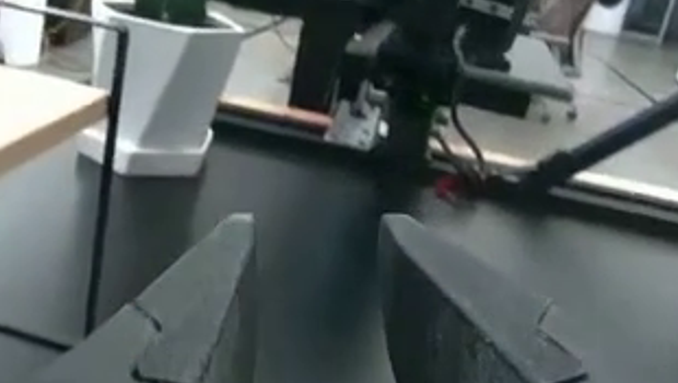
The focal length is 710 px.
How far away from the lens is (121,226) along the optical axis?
0.525 m

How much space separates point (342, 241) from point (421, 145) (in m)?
0.217

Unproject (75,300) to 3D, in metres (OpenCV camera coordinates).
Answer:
(-0.161, 0.067, 0.424)

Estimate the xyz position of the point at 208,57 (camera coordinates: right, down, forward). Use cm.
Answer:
(-11.4, -11.7, 60.5)

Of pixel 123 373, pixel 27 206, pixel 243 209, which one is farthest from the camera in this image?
pixel 243 209

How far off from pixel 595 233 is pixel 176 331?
2.335 feet

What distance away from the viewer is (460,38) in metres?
0.631

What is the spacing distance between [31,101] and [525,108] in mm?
946

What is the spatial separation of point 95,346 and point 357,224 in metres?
0.560

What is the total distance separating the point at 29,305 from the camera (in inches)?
16.06

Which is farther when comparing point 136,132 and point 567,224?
point 567,224

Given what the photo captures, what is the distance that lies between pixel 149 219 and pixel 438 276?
0.488 meters

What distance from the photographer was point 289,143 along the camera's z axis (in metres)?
0.776

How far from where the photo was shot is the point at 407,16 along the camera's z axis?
55.9 centimetres

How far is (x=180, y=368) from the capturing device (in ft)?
0.204

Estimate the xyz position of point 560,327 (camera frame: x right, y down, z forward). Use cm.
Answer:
(2.2, 1.3, 7.4)

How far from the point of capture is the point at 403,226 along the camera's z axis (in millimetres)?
104

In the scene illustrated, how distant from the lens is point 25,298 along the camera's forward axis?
1.351 feet

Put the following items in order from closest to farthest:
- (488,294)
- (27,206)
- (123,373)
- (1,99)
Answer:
1. (123,373)
2. (488,294)
3. (1,99)
4. (27,206)

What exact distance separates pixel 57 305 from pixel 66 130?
163mm

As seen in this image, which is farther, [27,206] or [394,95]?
[394,95]

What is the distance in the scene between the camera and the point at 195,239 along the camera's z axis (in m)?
0.531

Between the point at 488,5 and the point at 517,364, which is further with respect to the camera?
the point at 488,5
